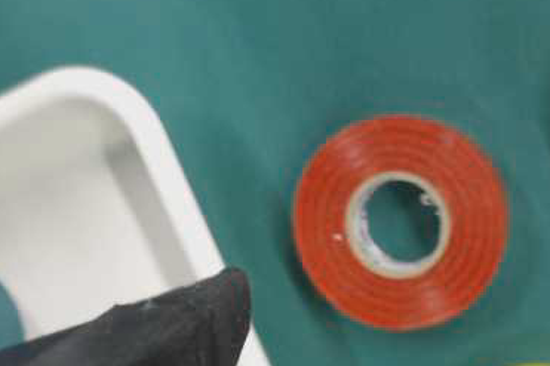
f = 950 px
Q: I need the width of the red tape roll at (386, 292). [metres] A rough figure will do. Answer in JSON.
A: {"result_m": 0.07}
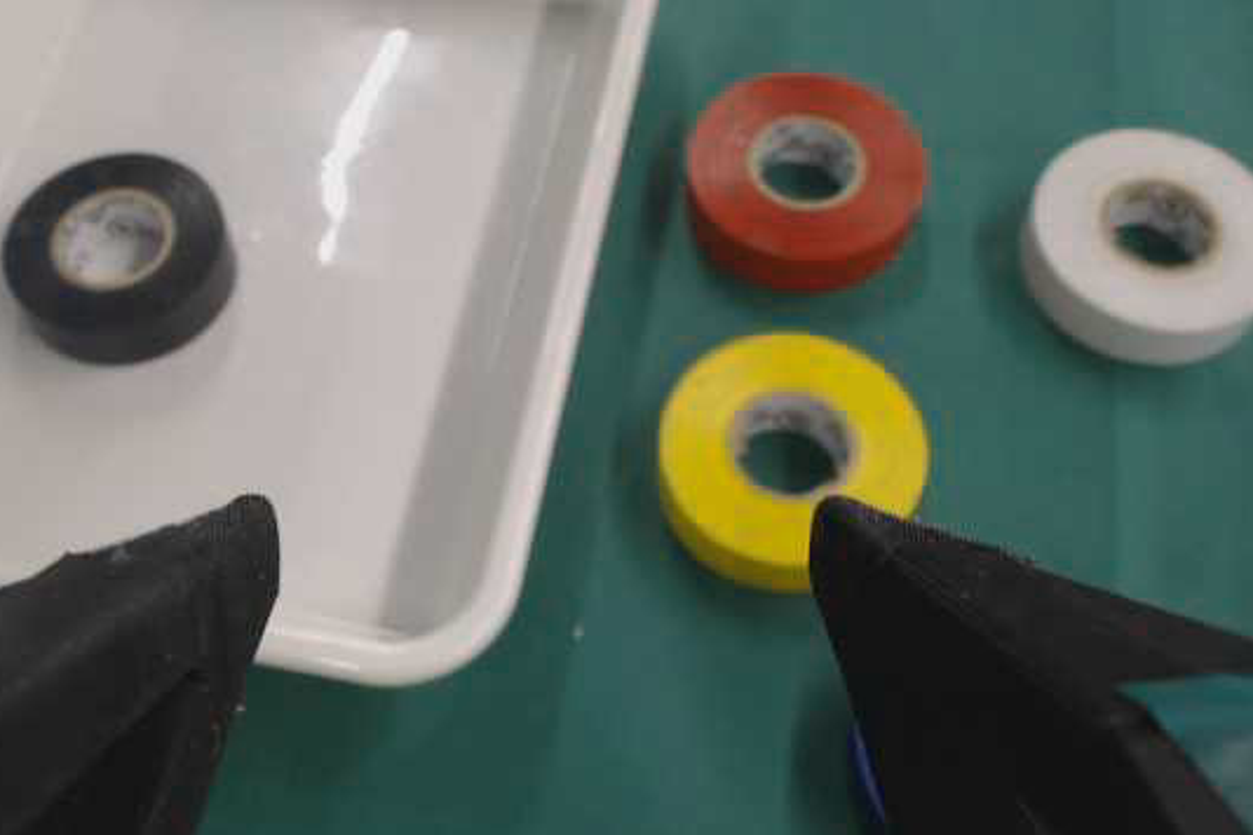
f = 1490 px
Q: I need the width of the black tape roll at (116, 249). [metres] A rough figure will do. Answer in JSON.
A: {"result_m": 0.06}
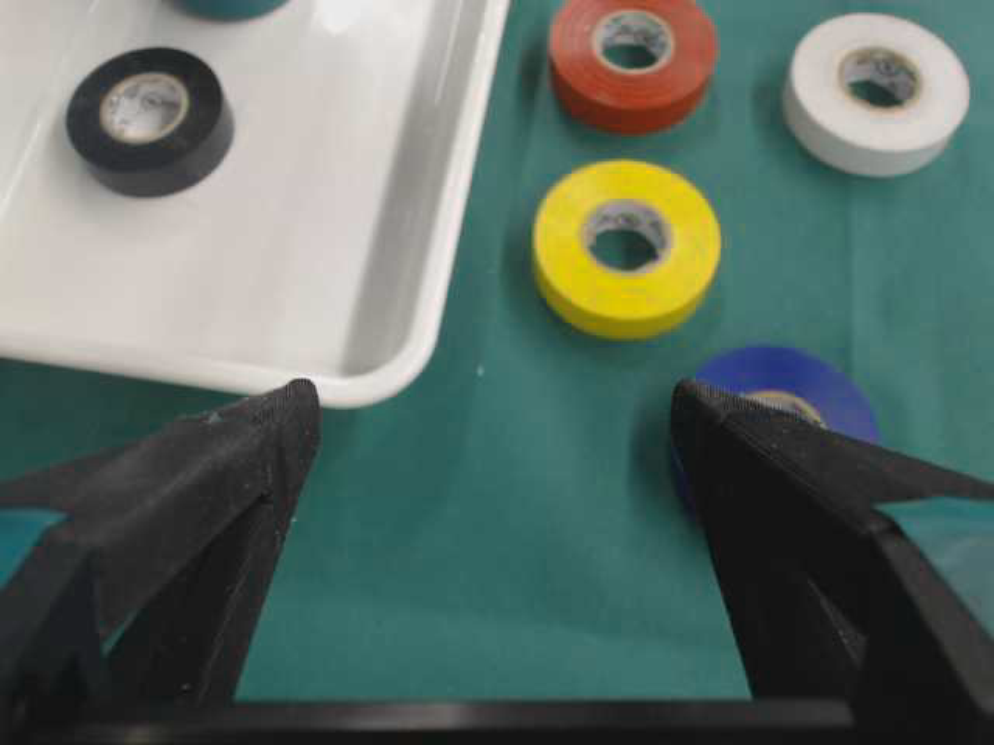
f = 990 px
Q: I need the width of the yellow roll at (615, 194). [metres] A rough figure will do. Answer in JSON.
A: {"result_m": 0.07}
